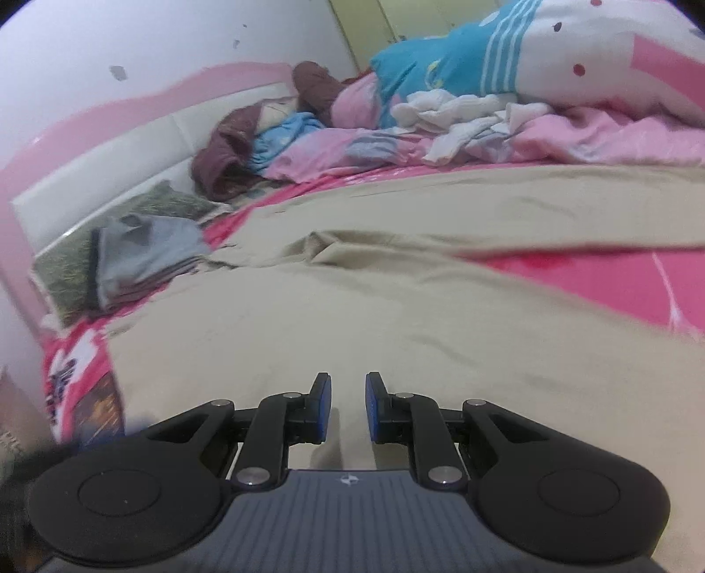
How far into the scene is pixel [73, 256], counting from the camera?
1) 27.6 centimeters 2) 7.7 centimeters 3) 14.6 centimeters 4) 52.4 centimeters
4
How far off is the white headboard at [110, 163] from whoever took this picture?
1) 132.9 centimeters 2) 74.4 centimeters
2
depth check: the folded grey garment at [146, 256] vs pixel [297, 39], which is farther
1) the folded grey garment at [146, 256] 2) pixel [297, 39]
2
